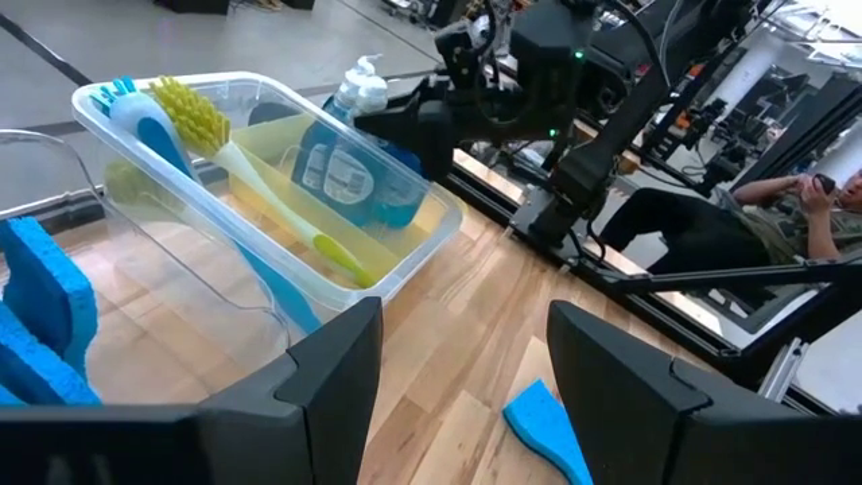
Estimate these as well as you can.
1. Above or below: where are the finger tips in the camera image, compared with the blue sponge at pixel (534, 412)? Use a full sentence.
The finger tips appear above the blue sponge at pixel (534, 412) in the camera image.
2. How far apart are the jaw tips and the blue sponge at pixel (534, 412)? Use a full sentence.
Measured at the fingertips, my distance to the blue sponge at pixel (534, 412) is 362 millimeters.
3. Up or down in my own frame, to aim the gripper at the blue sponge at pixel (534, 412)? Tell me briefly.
You'd move down.
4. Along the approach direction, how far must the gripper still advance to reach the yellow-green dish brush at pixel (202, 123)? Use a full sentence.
Along where the gripper points, the separation between its tips and the yellow-green dish brush at pixel (202, 123) is 233 millimeters.
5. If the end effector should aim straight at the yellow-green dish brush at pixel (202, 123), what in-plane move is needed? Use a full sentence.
The alignment correction needed for the yellow-green dish brush at pixel (202, 123) in the gripper frame is 181 millimeters to the left and 32 millimeters up.
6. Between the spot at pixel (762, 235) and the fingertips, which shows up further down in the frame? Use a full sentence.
In the frame, the fingertips appear further down.
